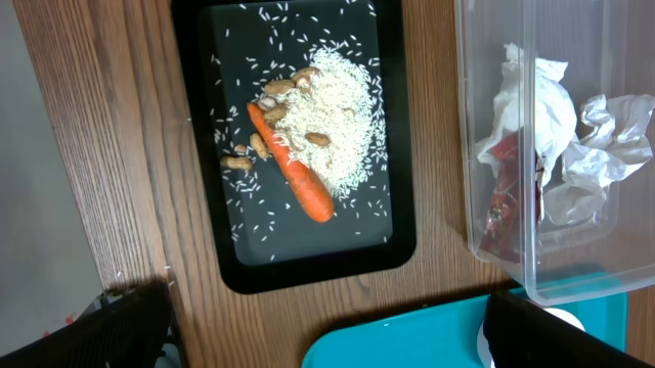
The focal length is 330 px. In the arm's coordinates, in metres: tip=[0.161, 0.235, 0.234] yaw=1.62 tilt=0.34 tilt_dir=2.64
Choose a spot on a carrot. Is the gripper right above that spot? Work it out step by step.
Carrot: pixel (312, 195)
Spot straight below the gripper: (283, 180)
Gap right in the image ≈ 0.026 m
Gap up in the image ≈ -0.012 m
Image right, in the arm's axes = (cos(yaw), sin(yaw)) = (cos(1.62), sin(1.62)) = (-0.049, 0.999)
Image up, in the arm's axes = (-sin(yaw), cos(yaw)) = (-0.999, -0.049)
Move = gap right * image right + gap up * image up = 0.026 * (-0.049, 0.999) + (-0.012) * (-0.999, -0.049) = (0.011, 0.027) m
Target = tip + move = (0.161, 0.235) + (0.011, 0.027) = (0.172, 0.262) m
Distance to move = sqrt(0.011^2 + 0.027^2) = 0.029 m
Lined up (within 0.02 m)? 0.029 >= 0.02, so no
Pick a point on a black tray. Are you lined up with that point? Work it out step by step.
Black tray: pixel (308, 251)
Spot straight below the gripper: (283, 180)
Gap right in the image ≈ 0.025 m
Gap up in the image ≈ -0.077 m
Image right, in the arm's axes = (cos(yaw), sin(yaw)) = (cos(1.62), sin(1.62)) = (-0.049, 0.999)
Image up, in the arm's axes = (-sin(yaw), cos(yaw)) = (-0.999, -0.049)
Move = gap right * image right + gap up * image up = 0.025 * (-0.049, 0.999) + (-0.077) * (-0.999, -0.049) = (0.076, 0.029) m
Target = tip + move = (0.161, 0.235) + (0.076, 0.029) = (0.237, 0.264) m
Distance to move = sqrt(0.076^2 + 0.029^2) = 0.081 m
Lined up (within 0.02 m)? 0.081 >= 0.02, so no
